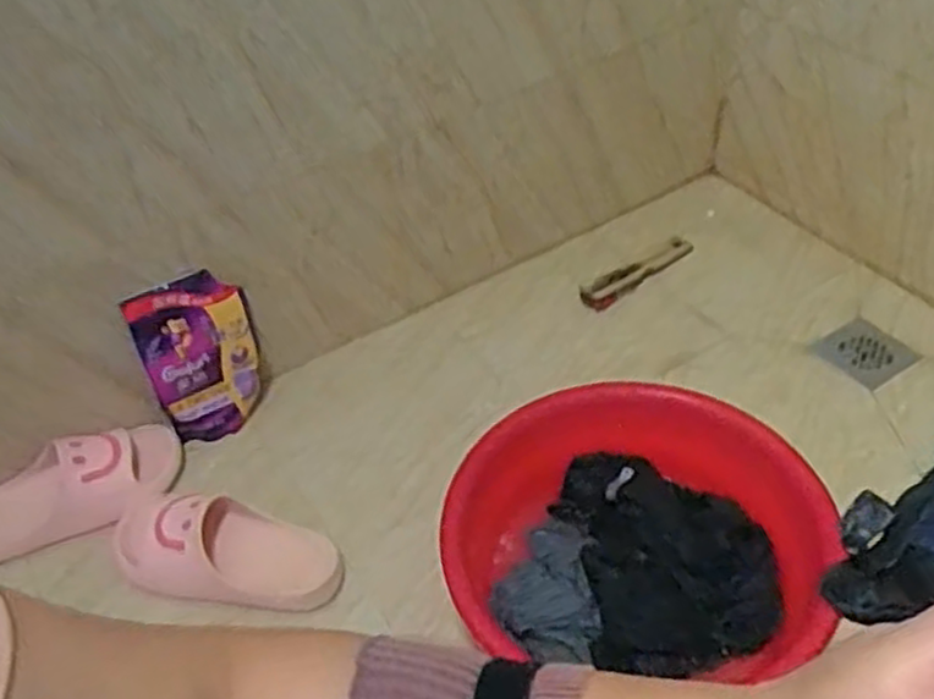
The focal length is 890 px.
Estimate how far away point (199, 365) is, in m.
1.054
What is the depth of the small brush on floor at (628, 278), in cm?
130.0
